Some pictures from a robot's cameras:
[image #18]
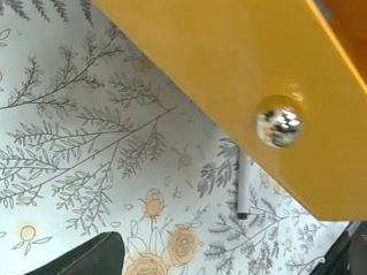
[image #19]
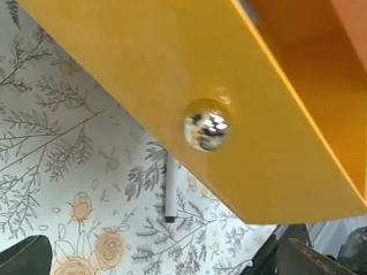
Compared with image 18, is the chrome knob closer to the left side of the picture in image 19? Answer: yes
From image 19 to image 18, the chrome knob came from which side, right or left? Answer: left
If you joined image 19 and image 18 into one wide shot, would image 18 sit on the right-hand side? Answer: no
